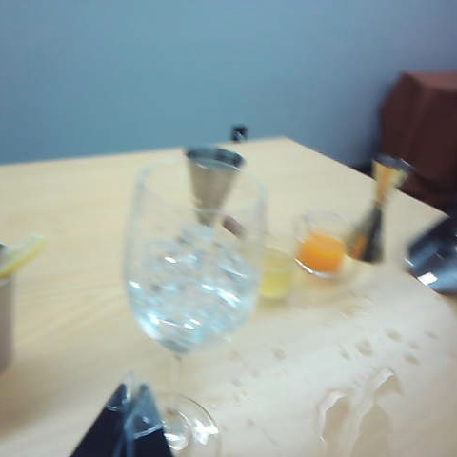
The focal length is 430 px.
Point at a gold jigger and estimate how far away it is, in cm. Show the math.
Pixel: (389, 170)
Opposite edges: (360, 260), (394, 157)
Size in the image = sqrt((394 - 360)**2 + (260 - 157)**2) = 108 px
Physical size ~ 13.3 cm
Distance = focal length * physical size / size in the image = 430 * 13.3 / 108 = 53.0 cm
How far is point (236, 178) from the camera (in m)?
0.239
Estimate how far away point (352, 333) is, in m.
0.433
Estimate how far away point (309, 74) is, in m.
2.437
